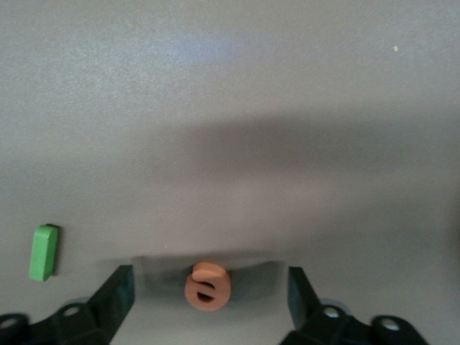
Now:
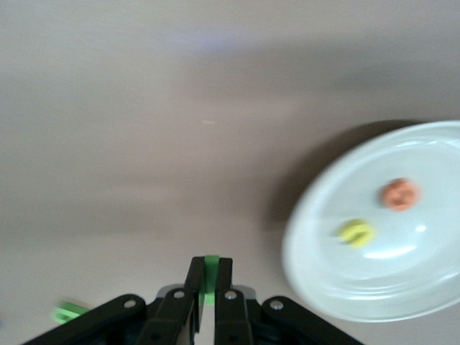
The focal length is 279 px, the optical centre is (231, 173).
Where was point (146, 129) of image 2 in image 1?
[301, 66]
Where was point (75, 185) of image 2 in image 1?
[179, 168]
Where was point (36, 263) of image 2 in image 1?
hidden
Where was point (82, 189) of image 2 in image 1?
[188, 174]
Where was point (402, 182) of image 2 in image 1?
out of view
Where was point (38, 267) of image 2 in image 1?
hidden
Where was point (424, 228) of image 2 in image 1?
out of view
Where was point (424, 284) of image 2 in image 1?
out of view
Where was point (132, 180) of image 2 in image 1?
[269, 155]
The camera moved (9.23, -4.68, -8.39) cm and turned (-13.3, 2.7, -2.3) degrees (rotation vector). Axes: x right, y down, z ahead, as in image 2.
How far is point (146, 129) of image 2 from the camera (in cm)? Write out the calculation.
Same point in image 1: (301, 66)
Lens distortion: small
Without the rotation = (301, 66) rotated by (13.3, -2.7, 2.3) degrees = (301, -12)
Parallax in x = 301 - 146 = 155 px
Pixels from centre = 301 - 231 = 70 px
Depth = (focal length · move right - pixels from centre · move ahead) / parallax = (279 · 9.23 - 70 · (-8.39)) / 155 = (2575.17 - (-587.3)) / 155 = 3162.47 / 155 = 20.4 cm
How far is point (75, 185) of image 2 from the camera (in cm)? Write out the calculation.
Same point in image 1: (179, 168)
Lens distortion: small
Without the rotation = (179, 168) rotated by (13.3, -2.7, 2.3) degrees = (165, 99)
Parallax in x = 165 - 75 = 90 px
Pixels from centre = 165 - 231 = -66 px
Depth = (focal length · move right - pixels from centre · move ahead) / parallax = (279 · 9.23 - (-66) · (-8.39)) / 90 = (2575.17 - 553.74) / 90 = 2021.43 / 90 = 22.5 cm
